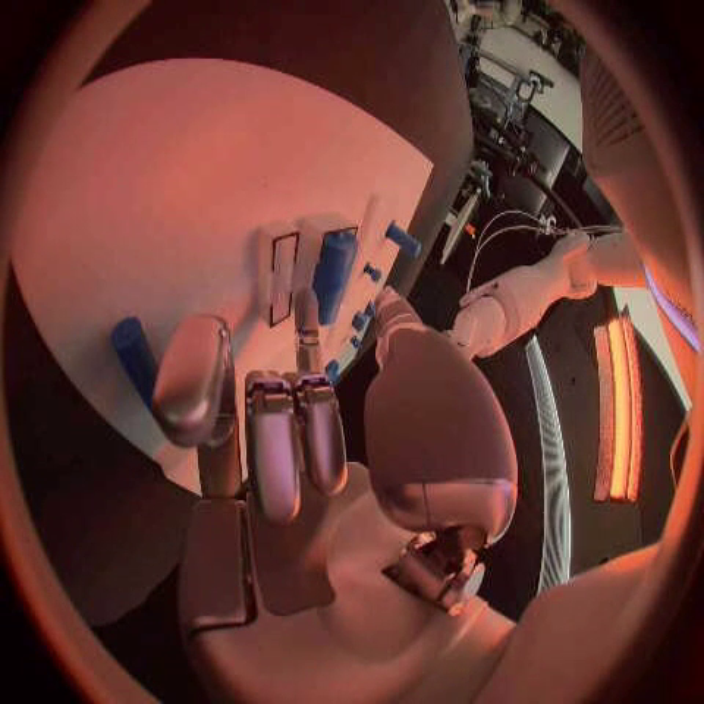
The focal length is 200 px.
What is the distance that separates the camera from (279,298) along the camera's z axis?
125mm

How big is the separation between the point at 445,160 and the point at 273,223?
34.9 centimetres

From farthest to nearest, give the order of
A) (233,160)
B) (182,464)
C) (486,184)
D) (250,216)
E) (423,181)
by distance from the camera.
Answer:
(486,184) > (423,181) > (182,464) > (250,216) > (233,160)

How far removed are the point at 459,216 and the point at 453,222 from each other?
67 mm

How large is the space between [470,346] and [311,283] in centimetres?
29.1

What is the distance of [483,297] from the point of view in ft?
1.07

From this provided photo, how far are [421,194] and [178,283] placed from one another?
337 millimetres

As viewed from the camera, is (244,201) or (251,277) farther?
(251,277)

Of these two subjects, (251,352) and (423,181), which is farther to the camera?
(423,181)

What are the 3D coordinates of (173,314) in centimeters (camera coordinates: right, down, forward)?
(-8.8, -1.5, 7.6)

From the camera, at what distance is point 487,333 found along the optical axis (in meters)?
0.30

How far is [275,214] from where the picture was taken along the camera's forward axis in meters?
0.10

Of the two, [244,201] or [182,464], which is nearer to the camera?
[244,201]

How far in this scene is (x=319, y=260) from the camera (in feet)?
0.42

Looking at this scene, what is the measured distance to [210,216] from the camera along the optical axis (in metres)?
0.07

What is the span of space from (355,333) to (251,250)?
0.27m

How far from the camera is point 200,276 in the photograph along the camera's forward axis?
81mm

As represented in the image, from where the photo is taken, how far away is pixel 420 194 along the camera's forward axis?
0.829 feet

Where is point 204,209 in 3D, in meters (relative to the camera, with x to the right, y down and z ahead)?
(-0.063, -0.051, 0.065)

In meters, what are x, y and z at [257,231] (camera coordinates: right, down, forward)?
(-0.050, -0.054, 0.096)

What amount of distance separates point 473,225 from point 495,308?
5.654ft

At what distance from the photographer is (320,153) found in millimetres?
97

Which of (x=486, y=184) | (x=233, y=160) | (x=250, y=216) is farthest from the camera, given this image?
(x=486, y=184)
